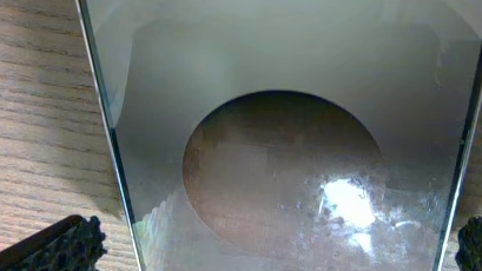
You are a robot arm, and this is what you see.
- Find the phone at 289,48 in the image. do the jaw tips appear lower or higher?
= lower
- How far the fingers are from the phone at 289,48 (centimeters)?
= 5.0
